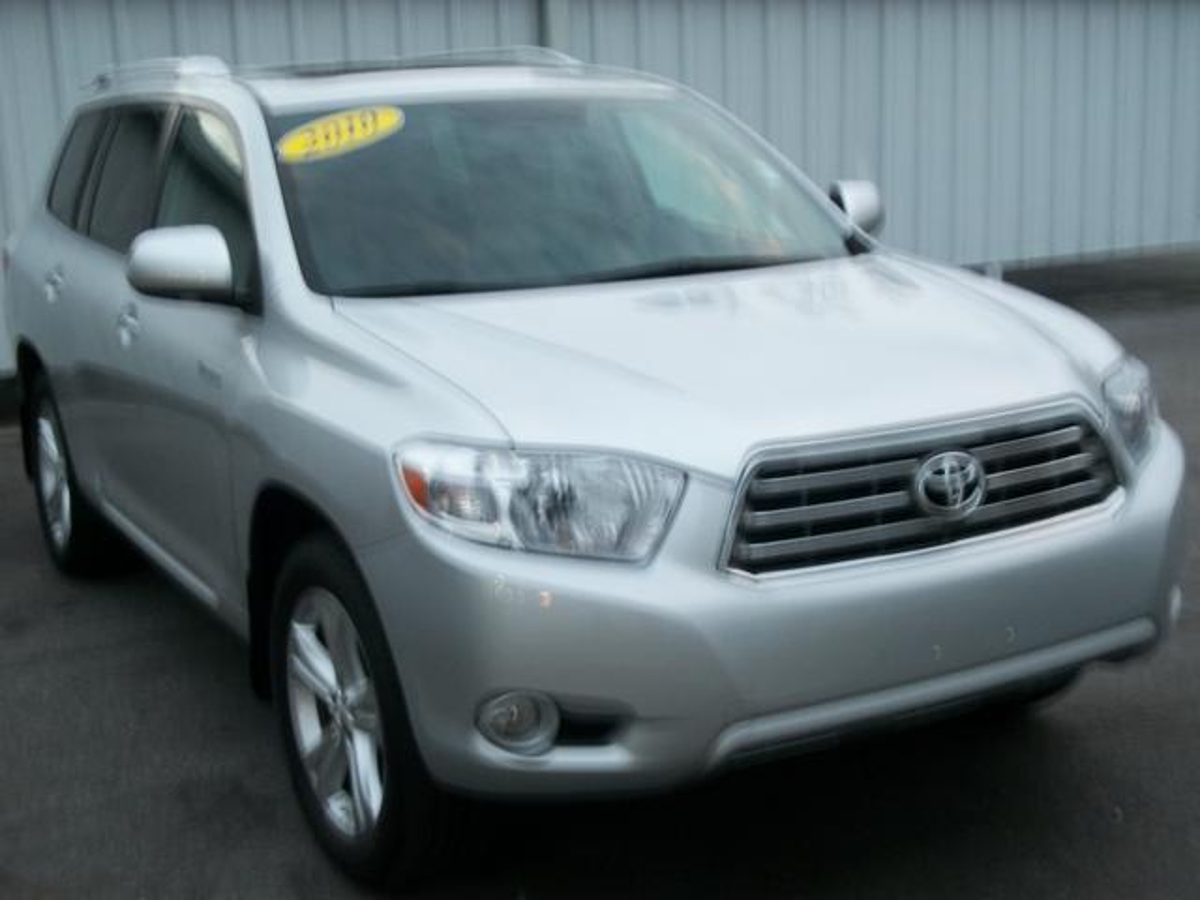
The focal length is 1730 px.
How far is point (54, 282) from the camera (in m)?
5.426
